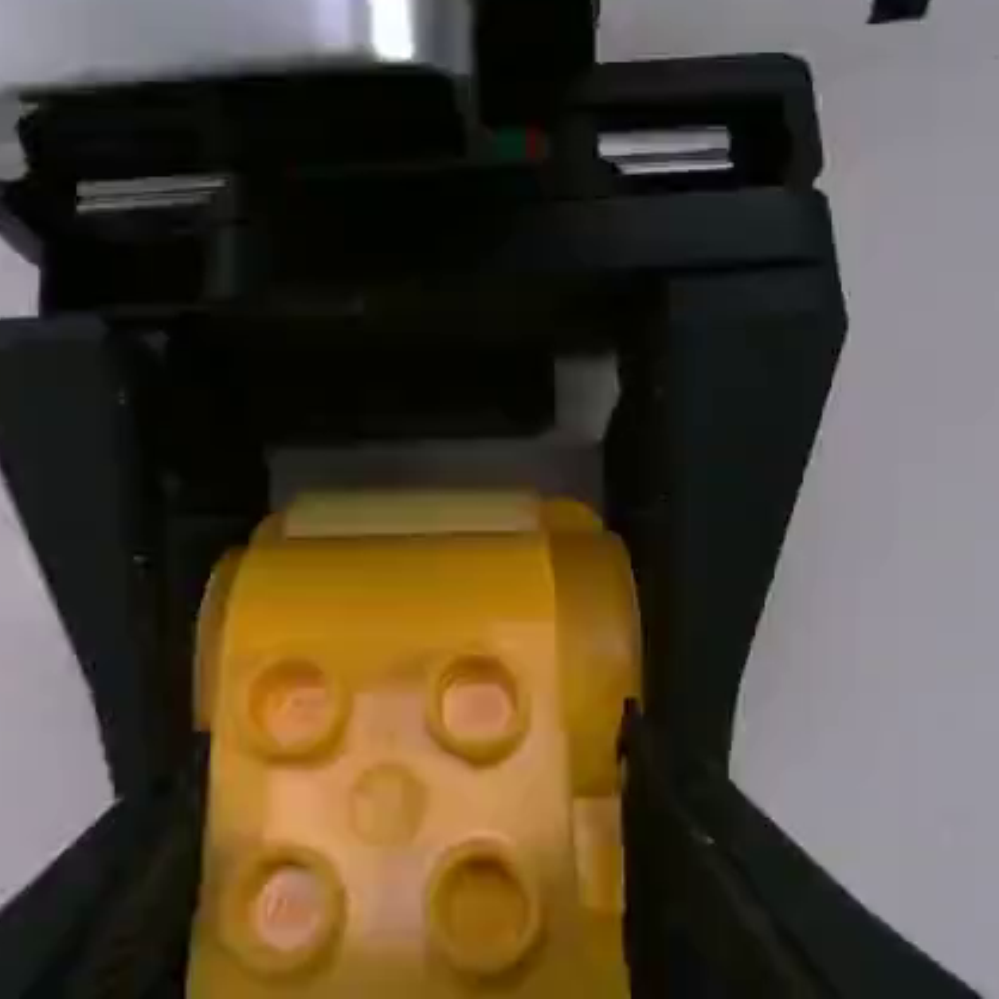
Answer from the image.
Distance from the fingertips to the yellow block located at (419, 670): 1.5 cm.
